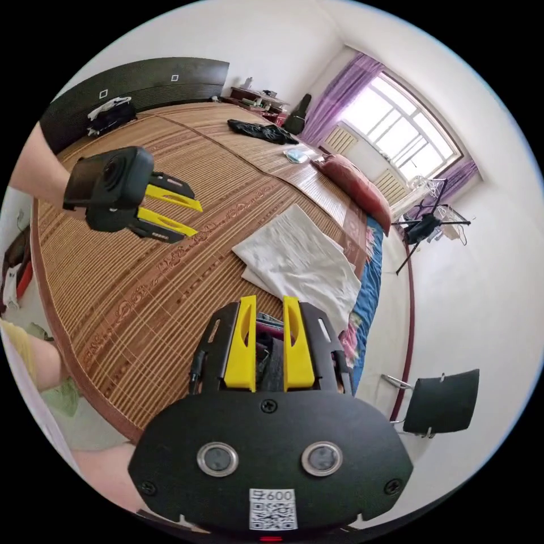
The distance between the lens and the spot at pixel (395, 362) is 54.2 in.
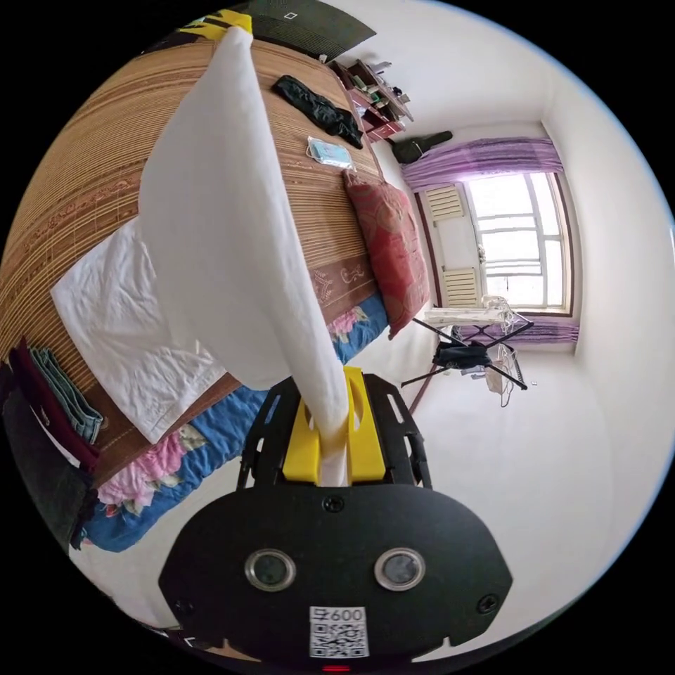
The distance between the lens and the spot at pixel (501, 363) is 71.0 in.
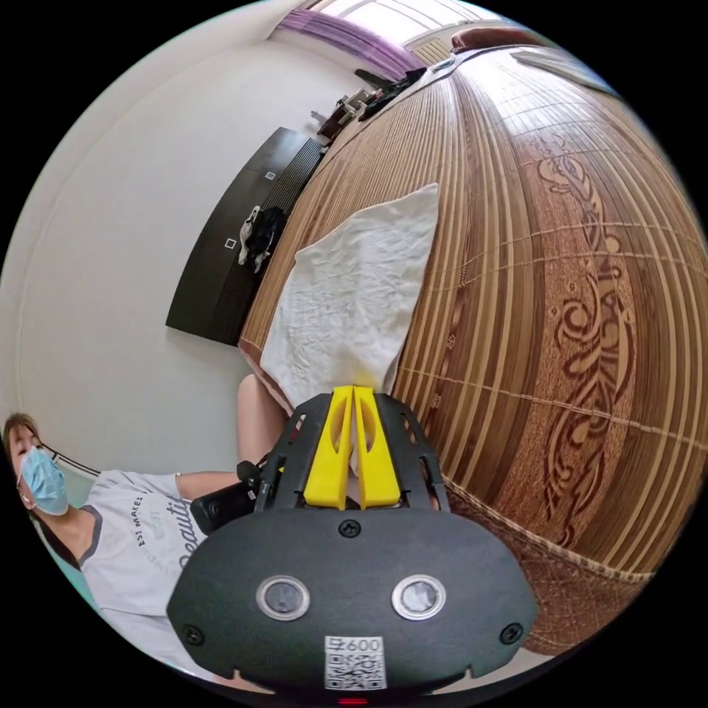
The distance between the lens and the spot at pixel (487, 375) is 4.5 in.
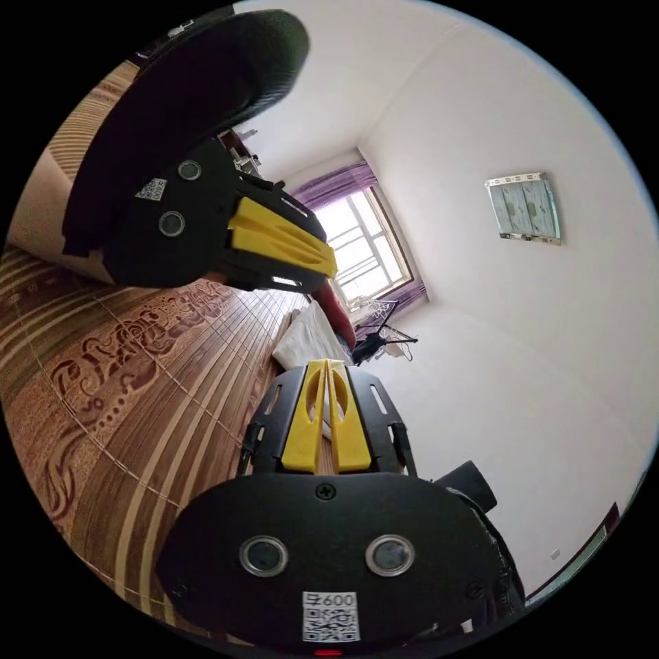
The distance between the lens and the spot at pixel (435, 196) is 83.4 in.
